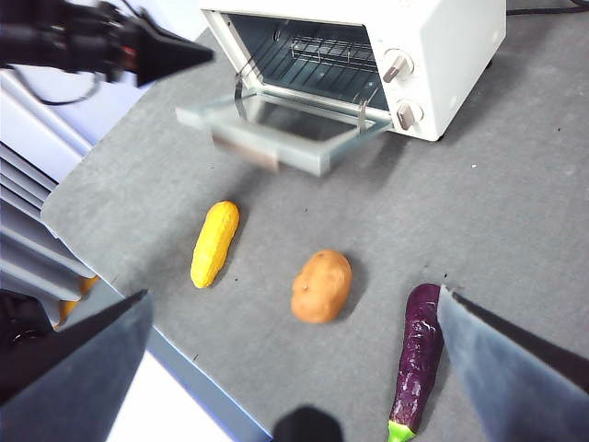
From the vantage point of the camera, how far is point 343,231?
556 millimetres

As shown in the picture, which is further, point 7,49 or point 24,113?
point 24,113

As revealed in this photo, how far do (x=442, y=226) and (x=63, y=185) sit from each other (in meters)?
0.749

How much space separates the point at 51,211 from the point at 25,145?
0.709 m

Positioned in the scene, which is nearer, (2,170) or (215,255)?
(215,255)

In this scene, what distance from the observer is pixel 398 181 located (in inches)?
22.21

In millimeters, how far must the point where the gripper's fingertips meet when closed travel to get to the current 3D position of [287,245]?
445

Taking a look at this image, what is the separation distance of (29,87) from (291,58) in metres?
1.029

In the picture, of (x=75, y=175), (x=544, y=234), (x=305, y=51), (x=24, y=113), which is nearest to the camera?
(x=544, y=234)

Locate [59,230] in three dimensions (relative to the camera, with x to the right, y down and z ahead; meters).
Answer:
(-0.454, 0.021, 0.782)

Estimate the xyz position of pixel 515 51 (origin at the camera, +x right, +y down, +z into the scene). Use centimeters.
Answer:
(30.9, -24.4, 60.4)

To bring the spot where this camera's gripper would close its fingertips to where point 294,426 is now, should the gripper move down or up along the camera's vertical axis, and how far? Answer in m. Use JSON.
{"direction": "down", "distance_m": 0.200}

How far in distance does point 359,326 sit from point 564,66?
0.444 metres

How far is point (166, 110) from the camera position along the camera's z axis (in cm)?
86.2

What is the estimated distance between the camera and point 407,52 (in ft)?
1.439

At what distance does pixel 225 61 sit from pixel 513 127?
1.928 ft

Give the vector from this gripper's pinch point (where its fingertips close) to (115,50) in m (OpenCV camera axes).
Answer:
(-0.176, -0.186, 0.260)

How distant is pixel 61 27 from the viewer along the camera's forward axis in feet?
1.202

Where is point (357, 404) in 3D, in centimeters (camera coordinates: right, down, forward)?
(1.0, 3.4, 7.8)

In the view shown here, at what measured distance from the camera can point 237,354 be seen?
88 mm

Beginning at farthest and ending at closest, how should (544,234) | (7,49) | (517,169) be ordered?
(517,169) > (544,234) > (7,49)

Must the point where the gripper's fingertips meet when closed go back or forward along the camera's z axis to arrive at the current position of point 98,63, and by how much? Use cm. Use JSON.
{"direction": "forward", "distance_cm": 26.0}

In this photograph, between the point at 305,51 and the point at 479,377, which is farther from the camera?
the point at 305,51

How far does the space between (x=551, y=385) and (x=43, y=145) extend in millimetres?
1629

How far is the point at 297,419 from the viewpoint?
1.498 ft

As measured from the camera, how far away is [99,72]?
404mm

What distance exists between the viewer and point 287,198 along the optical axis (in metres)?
0.621
